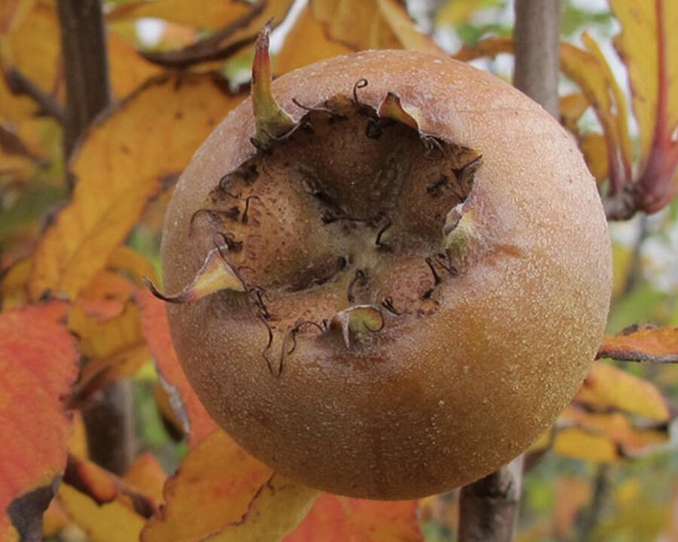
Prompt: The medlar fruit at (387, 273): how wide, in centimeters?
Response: 3.8 centimeters

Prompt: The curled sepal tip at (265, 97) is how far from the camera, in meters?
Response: 0.127 meters

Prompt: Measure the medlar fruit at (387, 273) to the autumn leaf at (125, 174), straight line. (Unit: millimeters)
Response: 72 millimeters

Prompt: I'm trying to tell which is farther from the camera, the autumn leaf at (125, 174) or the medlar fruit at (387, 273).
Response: the autumn leaf

